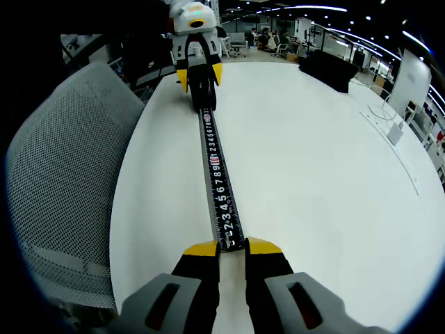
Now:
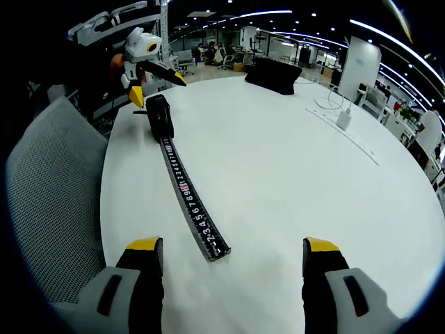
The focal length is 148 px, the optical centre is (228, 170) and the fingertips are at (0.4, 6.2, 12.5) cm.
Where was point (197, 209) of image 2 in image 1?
[223, 188]
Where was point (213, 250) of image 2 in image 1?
[226, 240]
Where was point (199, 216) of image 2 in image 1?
[223, 197]
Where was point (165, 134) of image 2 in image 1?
[207, 106]
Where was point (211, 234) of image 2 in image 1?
[231, 221]
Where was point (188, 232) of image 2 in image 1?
[205, 212]
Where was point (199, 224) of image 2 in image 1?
[220, 206]
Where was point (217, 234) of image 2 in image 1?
[237, 224]
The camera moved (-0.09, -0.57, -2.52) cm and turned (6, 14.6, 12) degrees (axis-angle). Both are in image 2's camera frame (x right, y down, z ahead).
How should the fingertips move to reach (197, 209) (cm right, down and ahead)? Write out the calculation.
In image 1: (223, 188)
Lens distortion: small
Without the rotation = (223, 188) rotated by (-6, -14.6, -12) degrees = (190, 210)
Shift in x = 190 − 197 = -7 px, too small to triangulate
Estimated depth ≈ 16.9 cm
Right of the camera ≈ -3.6 cm
Down from the camera ≈ 4.6 cm
From the fingertips = (right, down, depth) − fingertips = (-3.6, 4.6, 16.9) − (0.4, 6.2, 12.5) = (-4.0, -1.6, 4.4) cm
Would the fingertips close on that exact spot? no
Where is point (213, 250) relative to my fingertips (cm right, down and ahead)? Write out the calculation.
In image 1: (226, 240)
Lens distortion: too large to triangulate
Estimated depth ≈ 13.5 cm
Right of the camera ≈ -1.5 cm
Down from the camera ≈ 8.1 cm
From the fingertips = (right, down, depth) − fingertips = (-1.5, 8.1, 13.5) − (0.4, 6.2, 12.5) = (-1.9, 1.9, 1.0) cm
Would the fingertips close on that exact spot? no
